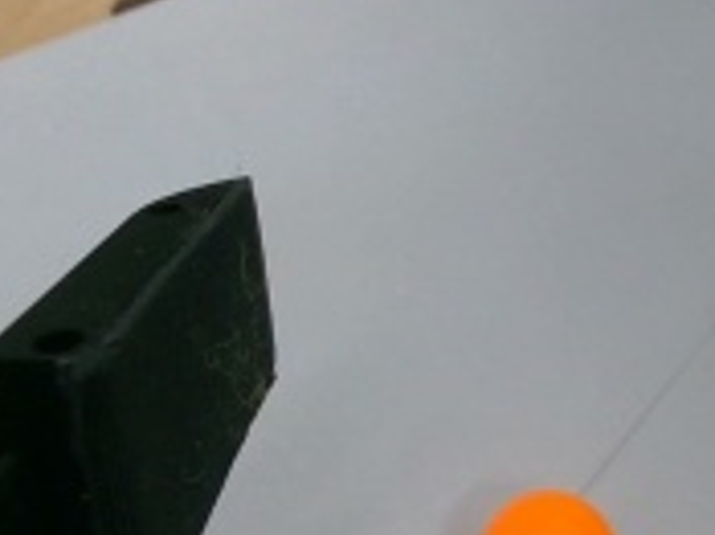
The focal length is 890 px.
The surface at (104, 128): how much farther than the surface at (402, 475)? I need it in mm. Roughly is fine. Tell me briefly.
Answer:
108 millimeters behind.
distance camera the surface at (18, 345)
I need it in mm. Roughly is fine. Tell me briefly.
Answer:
Close to 76 millimeters.
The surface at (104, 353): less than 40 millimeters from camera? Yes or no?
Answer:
no
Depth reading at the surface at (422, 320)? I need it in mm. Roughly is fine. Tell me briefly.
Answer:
The camera is 328 millimeters from the surface at (422, 320).
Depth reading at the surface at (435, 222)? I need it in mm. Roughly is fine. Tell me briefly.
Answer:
365 millimeters from the camera.
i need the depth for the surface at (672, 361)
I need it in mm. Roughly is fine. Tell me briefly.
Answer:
323 millimeters, roughly.
